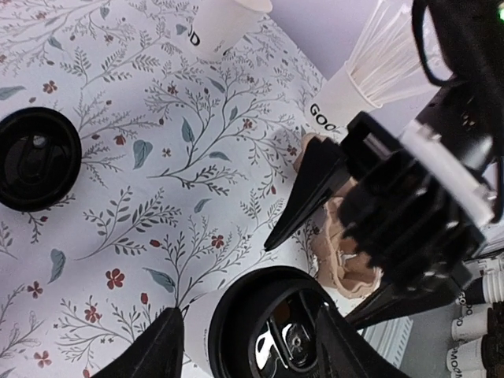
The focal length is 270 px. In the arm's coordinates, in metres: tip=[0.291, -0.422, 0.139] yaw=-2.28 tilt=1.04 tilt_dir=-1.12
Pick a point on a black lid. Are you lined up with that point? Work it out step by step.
Black lid: at (41, 150)
Where the gripper would land, going straight down: (216, 318)
Error right in the picture ≈ -0.126 m
Error up in the picture ≈ 0.113 m
Picture right, in the arm's axes = (cos(yaw), sin(yaw)) = (cos(-2.28), sin(-2.28)) = (-0.651, -0.759)
Picture up, in the arm's axes = (-sin(yaw), cos(yaw)) = (0.759, -0.651)
Move = error right × picture right + error up × picture up = -0.126 × (-0.651, -0.759) + 0.113 × (0.759, -0.651) = (0.168, 0.022) m
Target = tip + move = (0.291, -0.422) + (0.168, 0.022) = (0.459, -0.400) m
Length of the move = √(0.168² + 0.022²) = 0.169 m
Lined up (within 0.02 m)? 0.169 ≥ 0.02, so no
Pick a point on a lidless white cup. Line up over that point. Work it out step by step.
Lidless white cup: at (340, 100)
Where the gripper would land, going straight down: (216, 318)
Error right in the picture ≈ 0.201 m
Error up in the picture ≈ 0.280 m
Picture right, in the arm's axes = (cos(yaw), sin(yaw)) = (cos(-2.28), sin(-2.28)) = (-0.651, -0.759)
Picture up, in the arm's axes = (-sin(yaw), cos(yaw)) = (0.759, -0.651)
Move = error right × picture right + error up × picture up = 0.201 × (-0.651, -0.759) + 0.280 × (0.759, -0.651) = (0.082, -0.335) m
Target = tip + move = (0.291, -0.422) + (0.082, -0.335) = (0.373, -0.757) m
Length of the move = √(0.082² + (-0.335)²) = 0.345 m
Lined up before moving (within 0.02 m)? 0.345 ≥ 0.02, so no
